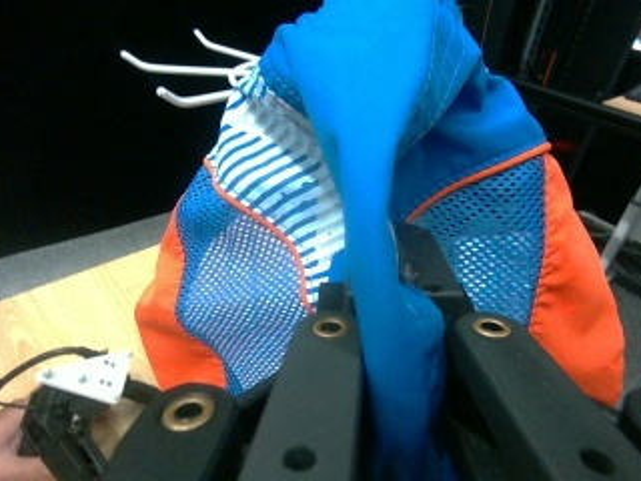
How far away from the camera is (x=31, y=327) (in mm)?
607

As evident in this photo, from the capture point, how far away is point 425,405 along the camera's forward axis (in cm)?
6.8

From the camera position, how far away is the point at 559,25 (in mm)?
1876

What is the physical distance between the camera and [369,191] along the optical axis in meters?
0.075

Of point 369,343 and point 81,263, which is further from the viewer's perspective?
point 81,263

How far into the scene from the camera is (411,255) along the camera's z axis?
98 mm

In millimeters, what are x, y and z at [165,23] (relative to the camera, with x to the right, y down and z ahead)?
(-490, -690, 1398)

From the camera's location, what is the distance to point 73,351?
0.423m

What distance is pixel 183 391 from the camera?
6.2 centimetres

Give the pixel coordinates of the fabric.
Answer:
[379, 151]

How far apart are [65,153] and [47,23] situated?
0.380 metres

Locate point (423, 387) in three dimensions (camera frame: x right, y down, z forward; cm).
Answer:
(1.6, 2.3, 6.8)

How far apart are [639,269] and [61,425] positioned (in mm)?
2086

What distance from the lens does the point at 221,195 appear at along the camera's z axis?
141mm

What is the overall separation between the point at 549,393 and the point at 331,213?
8.0cm

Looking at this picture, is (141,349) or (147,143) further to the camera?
(147,143)

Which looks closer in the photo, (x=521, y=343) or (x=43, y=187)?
(x=521, y=343)

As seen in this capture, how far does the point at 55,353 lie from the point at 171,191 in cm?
137.1
